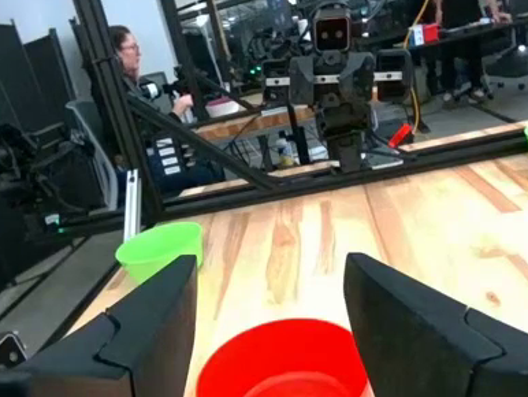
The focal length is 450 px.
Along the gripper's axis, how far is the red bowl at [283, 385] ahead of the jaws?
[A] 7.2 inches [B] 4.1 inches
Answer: A
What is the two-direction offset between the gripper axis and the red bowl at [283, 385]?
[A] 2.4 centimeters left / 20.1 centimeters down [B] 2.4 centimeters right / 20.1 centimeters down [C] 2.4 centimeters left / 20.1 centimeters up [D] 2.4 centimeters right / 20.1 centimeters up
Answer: B
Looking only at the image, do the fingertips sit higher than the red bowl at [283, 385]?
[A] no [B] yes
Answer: B
